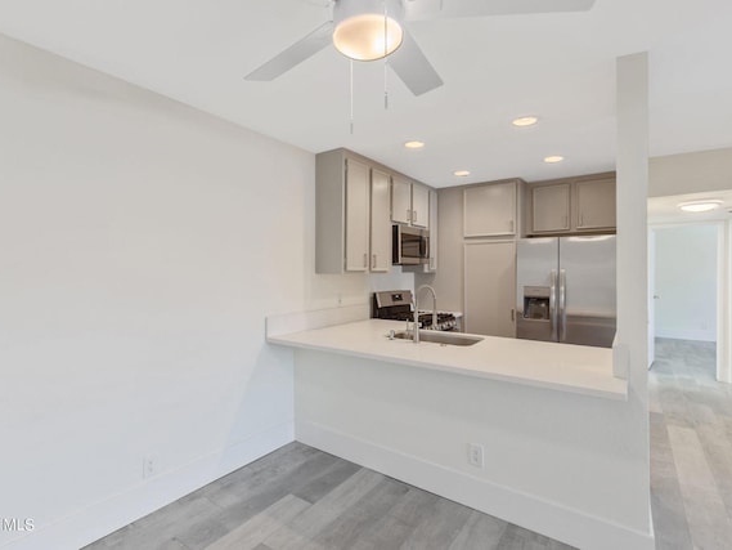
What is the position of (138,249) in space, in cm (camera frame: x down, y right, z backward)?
(-14, -125, -207)

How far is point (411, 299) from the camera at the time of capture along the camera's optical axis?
14.6ft

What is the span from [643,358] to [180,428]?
8.11ft

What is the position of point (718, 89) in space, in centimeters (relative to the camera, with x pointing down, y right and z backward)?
(-102, 193, -218)

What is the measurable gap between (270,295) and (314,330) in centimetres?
51

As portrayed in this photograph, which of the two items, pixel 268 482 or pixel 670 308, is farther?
pixel 670 308

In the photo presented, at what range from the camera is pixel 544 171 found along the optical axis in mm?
3781

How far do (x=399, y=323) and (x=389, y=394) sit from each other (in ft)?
3.64

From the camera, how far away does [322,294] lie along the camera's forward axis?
10.9 feet

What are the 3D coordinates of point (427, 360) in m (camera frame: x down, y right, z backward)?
(0.47, 0.34, -2.15)

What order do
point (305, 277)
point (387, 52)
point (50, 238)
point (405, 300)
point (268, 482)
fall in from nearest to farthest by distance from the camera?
point (387, 52), point (50, 238), point (268, 482), point (305, 277), point (405, 300)

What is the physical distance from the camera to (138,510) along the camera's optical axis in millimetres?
2062

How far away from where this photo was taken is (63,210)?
179cm

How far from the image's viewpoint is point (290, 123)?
253 cm

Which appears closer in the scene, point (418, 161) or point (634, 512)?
point (634, 512)

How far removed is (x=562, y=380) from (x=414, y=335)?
3.50ft

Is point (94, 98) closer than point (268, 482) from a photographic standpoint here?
Yes

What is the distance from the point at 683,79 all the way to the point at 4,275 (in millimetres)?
3380

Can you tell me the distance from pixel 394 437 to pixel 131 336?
172 cm

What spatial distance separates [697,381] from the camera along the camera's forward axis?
476cm

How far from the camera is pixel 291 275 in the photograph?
301 cm

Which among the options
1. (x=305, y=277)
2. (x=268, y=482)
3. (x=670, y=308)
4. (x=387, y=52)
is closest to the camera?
(x=387, y=52)

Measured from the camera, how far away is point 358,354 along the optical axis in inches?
94.1
